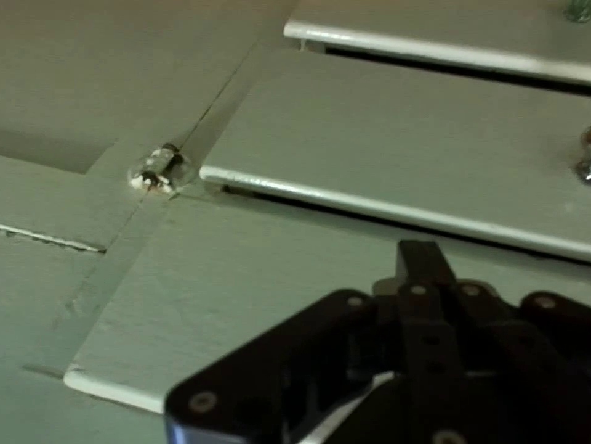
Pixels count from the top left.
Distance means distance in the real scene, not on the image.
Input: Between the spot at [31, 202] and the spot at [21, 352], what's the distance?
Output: They're about 9.6 cm apart.
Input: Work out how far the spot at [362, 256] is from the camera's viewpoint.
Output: Depth: 22.8 cm.
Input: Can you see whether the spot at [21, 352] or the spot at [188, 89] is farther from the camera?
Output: It's the spot at [188, 89].
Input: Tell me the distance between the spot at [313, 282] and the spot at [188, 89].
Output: They're about 20.3 cm apart.
